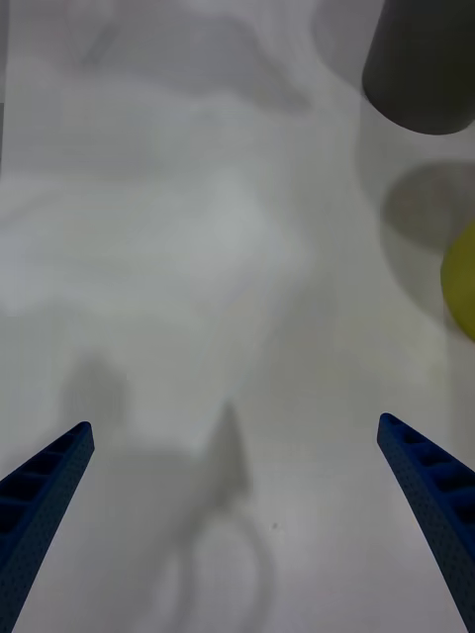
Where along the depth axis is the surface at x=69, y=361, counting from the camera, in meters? It's 0.320 m away.
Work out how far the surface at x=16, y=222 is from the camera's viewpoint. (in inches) That's 14.2 in.
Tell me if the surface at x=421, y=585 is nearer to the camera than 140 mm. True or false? false
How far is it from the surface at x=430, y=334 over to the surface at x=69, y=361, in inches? 13.0 in or so.
